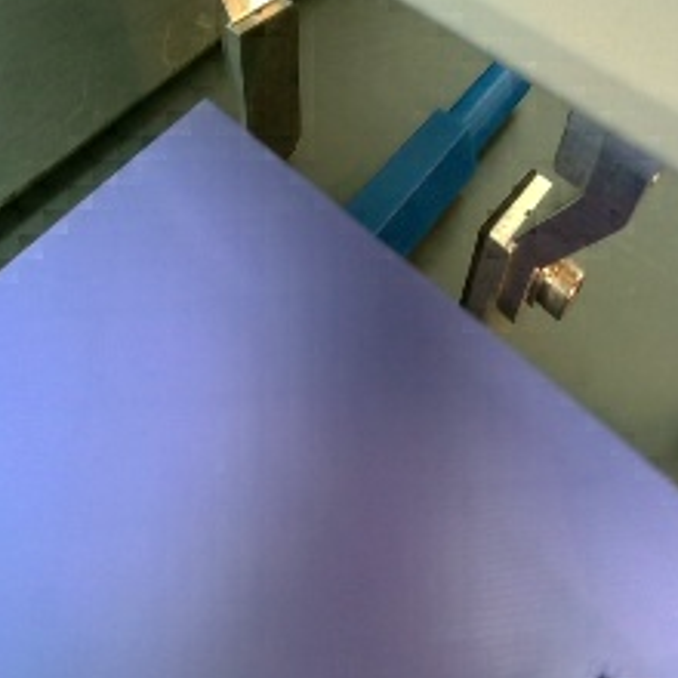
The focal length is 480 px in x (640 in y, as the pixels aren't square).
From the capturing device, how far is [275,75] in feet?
0.410

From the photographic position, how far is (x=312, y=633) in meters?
0.058

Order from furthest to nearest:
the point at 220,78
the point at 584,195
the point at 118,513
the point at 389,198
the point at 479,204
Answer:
the point at 220,78
the point at 479,204
the point at 389,198
the point at 584,195
the point at 118,513

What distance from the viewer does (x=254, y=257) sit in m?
0.083

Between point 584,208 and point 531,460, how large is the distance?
0.152 feet

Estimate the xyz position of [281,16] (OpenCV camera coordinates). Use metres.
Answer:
(-0.014, -0.060, 0.119)

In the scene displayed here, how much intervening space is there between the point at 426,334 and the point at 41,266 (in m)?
0.066

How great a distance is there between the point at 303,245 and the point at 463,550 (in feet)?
0.148

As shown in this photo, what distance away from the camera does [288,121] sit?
0.134m

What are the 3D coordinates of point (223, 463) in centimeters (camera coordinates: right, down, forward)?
(-1.6, 1.3, 6.7)

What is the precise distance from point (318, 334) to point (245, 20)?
7.3 centimetres

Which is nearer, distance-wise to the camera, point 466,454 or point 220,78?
point 466,454

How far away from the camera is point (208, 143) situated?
0.095 metres

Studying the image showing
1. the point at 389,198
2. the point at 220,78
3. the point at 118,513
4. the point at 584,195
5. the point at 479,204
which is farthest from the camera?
the point at 220,78

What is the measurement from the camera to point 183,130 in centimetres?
9.7

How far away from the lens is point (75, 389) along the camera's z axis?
7.2 cm

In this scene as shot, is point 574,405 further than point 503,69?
No

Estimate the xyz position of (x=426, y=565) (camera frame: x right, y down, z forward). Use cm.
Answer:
(1.1, 2.2, 6.2)

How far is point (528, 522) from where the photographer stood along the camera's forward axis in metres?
0.064

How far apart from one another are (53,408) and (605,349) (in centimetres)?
13.9

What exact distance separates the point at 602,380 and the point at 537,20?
0.321 ft

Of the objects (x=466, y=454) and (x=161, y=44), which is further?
(x=161, y=44)

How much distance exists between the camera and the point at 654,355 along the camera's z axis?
140 millimetres
